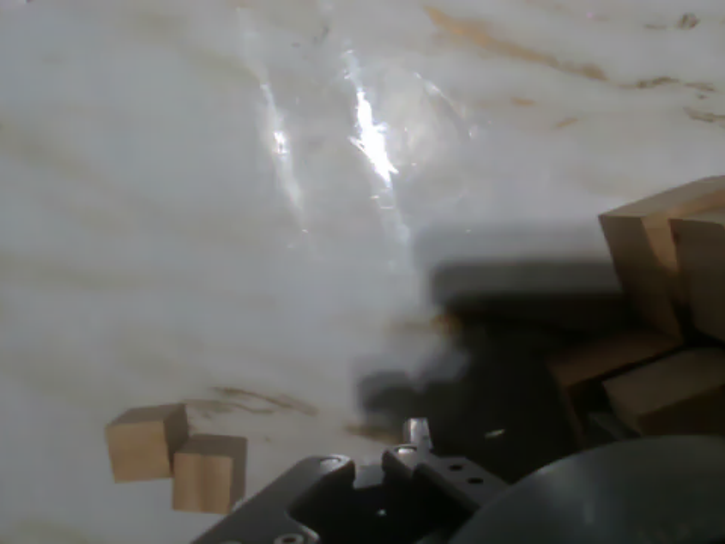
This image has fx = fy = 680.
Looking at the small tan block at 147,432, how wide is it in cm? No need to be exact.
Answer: The width of the small tan block at 147,432 is 4 cm.
